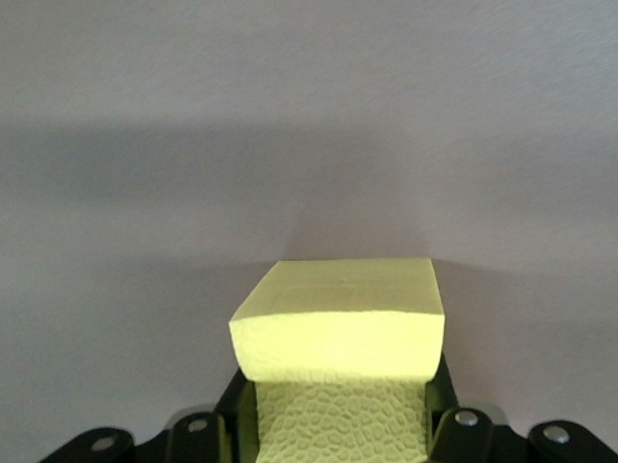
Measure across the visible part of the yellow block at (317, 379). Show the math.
True size: about 4.9 cm
Edge pixels: (253, 379), (429, 379)
Size in the image = 429 - 253 = 176 px
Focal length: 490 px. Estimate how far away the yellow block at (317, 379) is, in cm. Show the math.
Depth = focal length * true size / size in the image = 490 * 4.9 / 176 = 13.6 cm
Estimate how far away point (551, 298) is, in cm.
19.1
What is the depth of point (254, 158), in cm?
18.8
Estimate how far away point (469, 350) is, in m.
0.197
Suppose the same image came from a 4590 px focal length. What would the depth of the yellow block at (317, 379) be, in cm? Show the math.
Depth = focal length * true size / size in the image = 4590 * 4.9 / 176 = 127.8 cm
